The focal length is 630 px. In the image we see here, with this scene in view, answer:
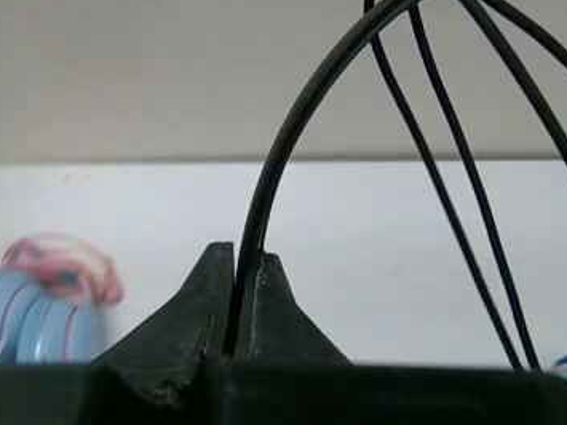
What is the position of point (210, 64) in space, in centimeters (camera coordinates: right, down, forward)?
(-7.1, -14.2, 59.6)

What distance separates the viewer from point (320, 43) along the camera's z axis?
579 millimetres

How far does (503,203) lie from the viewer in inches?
27.47

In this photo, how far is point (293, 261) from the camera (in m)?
0.647

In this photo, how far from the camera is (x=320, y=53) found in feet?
1.931

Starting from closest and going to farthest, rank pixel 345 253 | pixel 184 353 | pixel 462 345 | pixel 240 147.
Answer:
pixel 184 353, pixel 462 345, pixel 345 253, pixel 240 147

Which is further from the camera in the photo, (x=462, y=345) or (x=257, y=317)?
(x=462, y=345)

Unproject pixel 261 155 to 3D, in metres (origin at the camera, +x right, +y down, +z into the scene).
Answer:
(-0.026, -0.065, 0.720)

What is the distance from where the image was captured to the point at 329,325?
60.9cm

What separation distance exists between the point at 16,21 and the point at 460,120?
45.2 cm

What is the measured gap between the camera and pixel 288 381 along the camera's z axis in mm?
34

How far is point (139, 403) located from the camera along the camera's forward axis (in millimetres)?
41

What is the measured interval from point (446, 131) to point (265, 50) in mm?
232

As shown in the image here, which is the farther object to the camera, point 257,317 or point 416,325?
point 416,325

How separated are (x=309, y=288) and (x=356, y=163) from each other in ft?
0.562

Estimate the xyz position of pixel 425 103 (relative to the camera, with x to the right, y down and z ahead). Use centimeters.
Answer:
(14.7, -11.4, 65.1)

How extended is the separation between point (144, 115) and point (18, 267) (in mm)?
198

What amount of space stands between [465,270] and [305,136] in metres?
0.220

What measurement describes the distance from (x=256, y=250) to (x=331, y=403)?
10.0 cm

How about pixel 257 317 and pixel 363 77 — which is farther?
pixel 363 77

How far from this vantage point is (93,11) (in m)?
0.539

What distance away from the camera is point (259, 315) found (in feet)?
0.326

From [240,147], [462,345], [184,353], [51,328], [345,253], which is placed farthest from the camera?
[240,147]
